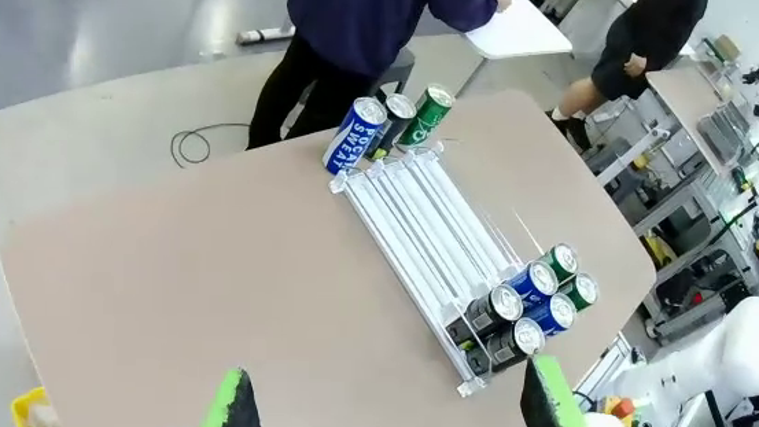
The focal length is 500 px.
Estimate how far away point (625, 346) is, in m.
1.09
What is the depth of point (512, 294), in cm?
63.7
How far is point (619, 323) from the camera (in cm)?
90.3
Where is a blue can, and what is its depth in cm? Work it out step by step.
Position in the image: (534, 283)
Edge pixels: (524, 268), (546, 300)
Size in pixels = √((546 − 524)² + (300 − 268)²) = 39 px
Physical size ≈ 5.4 cm
Depth = focal length × physical size ÷ size in pixels = 500 × 5.4 ÷ 39 = 69.2 cm
